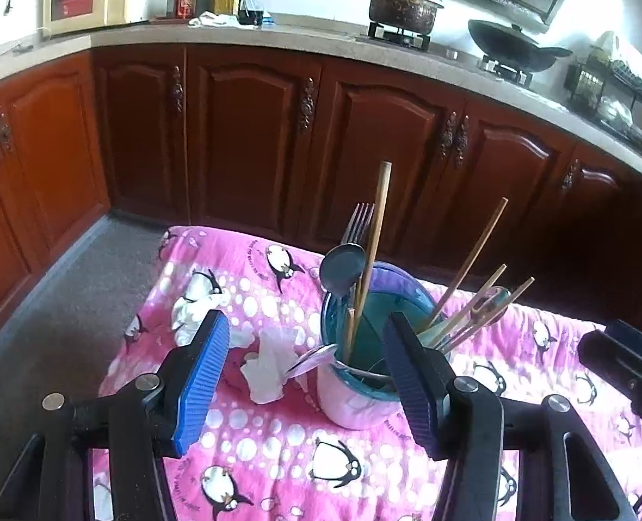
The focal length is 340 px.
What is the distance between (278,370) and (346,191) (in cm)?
75.8

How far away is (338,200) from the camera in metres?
1.03

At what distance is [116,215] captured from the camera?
1220 millimetres

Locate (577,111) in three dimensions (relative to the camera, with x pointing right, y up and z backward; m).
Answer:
(1.109, 0.605, -1.011)

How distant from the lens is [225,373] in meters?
0.34

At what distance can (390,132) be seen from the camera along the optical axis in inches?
34.07

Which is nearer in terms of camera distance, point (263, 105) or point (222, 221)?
point (263, 105)

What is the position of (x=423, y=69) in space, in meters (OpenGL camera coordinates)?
(0.265, 0.476, -0.722)

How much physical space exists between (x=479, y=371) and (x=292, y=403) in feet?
0.79

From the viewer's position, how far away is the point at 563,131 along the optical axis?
0.74 m

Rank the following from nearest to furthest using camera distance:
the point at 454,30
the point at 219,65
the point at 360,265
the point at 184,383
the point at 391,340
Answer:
the point at 184,383
the point at 391,340
the point at 360,265
the point at 219,65
the point at 454,30

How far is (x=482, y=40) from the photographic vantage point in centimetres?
83.9

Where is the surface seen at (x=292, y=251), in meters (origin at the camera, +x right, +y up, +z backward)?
(-0.036, 0.012, -0.430)

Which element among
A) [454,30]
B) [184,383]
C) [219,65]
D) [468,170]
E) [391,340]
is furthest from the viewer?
[454,30]

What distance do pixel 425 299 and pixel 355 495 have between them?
20.4 cm

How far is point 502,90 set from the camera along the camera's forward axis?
0.71m

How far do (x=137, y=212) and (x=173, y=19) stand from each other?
2.532ft

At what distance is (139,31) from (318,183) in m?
0.75

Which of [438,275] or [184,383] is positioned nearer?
[184,383]

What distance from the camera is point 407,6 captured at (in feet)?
2.46

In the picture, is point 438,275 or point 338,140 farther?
point 438,275

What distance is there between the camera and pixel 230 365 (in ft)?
1.12

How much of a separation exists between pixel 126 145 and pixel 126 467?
1225mm
